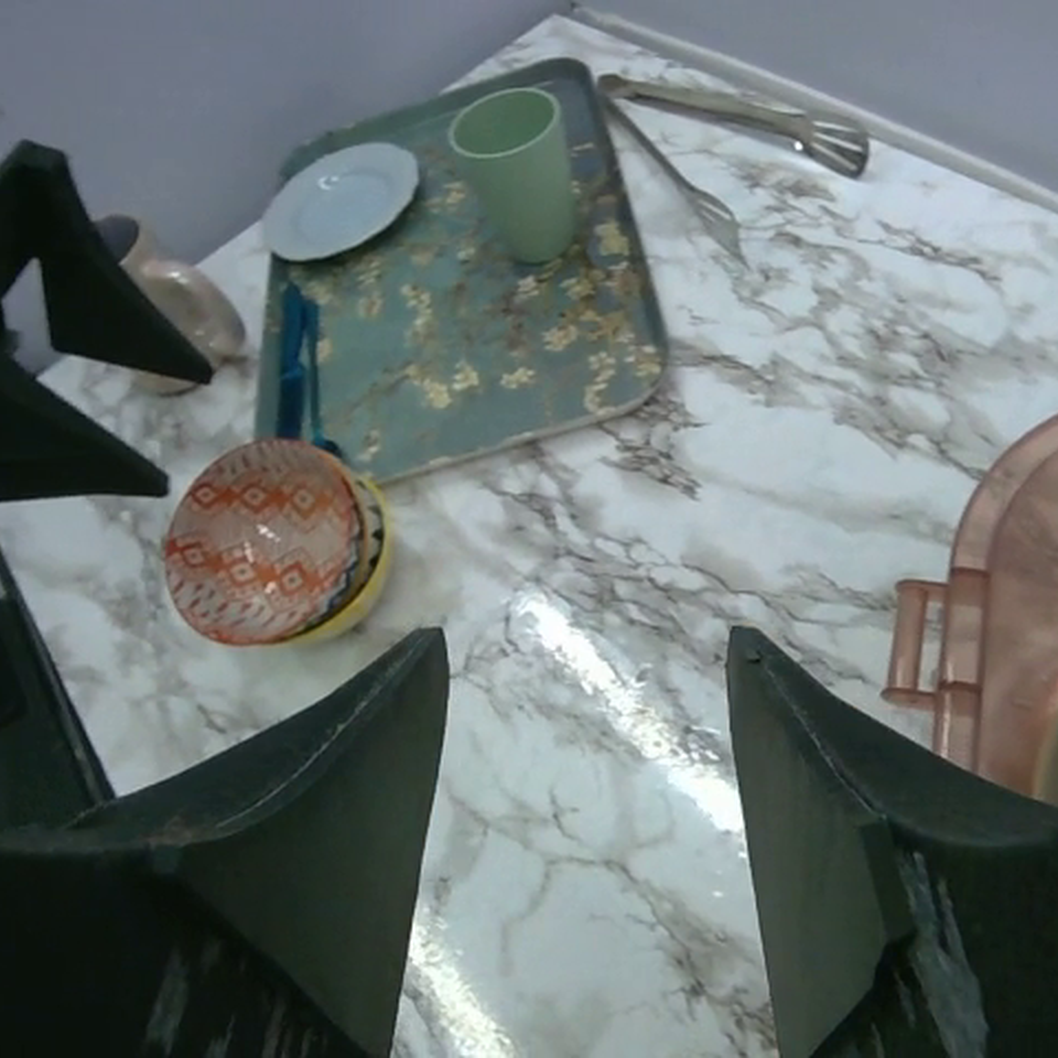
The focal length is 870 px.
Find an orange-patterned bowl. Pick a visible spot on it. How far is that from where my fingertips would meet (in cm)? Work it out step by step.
Where the fingertips would meet: pixel (585, 648), depth ≈ 14.9 cm
Orange-patterned bowl: pixel (265, 541), depth ≈ 52.4 cm
Forward = object depth - fingertip depth = 52.4 - 14.9 = 37.5 cm
Right of the fingertips ≈ -20.9 cm
Down from the fingertips ≈ -1.5 cm
Distance = sqrt(forward^2 + right^2 + down^2) = sqrt(37.5^2 + (-20.9)^2 + (-1.5)^2) = 43.0 cm
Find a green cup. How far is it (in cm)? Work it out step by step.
Position in the image: (505, 137)
Edges: (471, 186), (569, 168)
Apparent span = sqrt((569 - 471)^2 + (186 - 168)^2) = 100 px
True span ≈ 7.0 cm
Distance = focal length * true span / apparent span = 870 * 7.0 / 100 = 60.9 cm
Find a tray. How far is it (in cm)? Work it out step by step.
Position in the image: (461, 351)
Edges: (265, 329), (634, 223)
Apparent span = sqrt((634 - 265)^2 + (329 - 223)^2) = 384 px
True span ≈ 30.8 cm
Distance = focal length * true span / apparent span = 870 * 30.8 / 384 = 69.8 cm
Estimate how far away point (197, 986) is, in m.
0.063
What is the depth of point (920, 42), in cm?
61.7
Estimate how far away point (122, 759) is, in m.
0.527
